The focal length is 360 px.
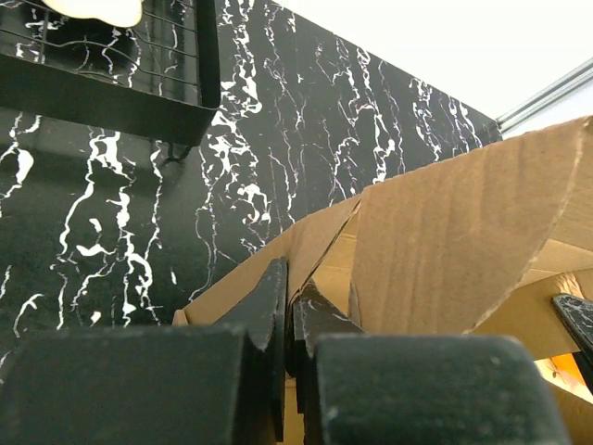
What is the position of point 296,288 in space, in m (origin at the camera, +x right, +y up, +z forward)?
(-0.001, -0.019, 0.110)

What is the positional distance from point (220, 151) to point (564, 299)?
0.316 m

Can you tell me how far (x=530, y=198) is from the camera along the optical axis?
0.077 metres

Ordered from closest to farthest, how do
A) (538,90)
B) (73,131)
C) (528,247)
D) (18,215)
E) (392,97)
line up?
(528,247)
(18,215)
(73,131)
(392,97)
(538,90)

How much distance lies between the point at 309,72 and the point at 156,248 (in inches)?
12.69

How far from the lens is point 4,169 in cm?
24.9

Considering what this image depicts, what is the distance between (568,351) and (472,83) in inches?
23.70

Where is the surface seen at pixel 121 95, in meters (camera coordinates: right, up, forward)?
(-0.119, 0.089, 0.243)

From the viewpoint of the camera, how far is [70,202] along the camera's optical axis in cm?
26.3

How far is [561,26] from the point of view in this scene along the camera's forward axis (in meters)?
0.603

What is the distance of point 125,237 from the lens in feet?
0.899

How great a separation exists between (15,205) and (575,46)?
86.1 cm

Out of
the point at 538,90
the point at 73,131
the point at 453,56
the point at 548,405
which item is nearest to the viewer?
the point at 548,405

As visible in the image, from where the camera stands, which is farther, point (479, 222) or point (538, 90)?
point (538, 90)

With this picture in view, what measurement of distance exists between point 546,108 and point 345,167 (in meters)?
0.578

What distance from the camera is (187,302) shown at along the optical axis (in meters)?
0.280

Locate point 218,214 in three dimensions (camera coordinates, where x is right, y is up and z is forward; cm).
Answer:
(-7.2, 1.0, 32.5)

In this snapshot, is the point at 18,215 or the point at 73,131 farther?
the point at 73,131

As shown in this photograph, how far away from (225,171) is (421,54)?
0.478 metres

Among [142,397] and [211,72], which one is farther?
[211,72]

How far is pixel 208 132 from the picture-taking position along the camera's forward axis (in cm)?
35.5

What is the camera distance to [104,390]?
0.034 m

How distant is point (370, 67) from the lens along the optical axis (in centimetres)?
57.2
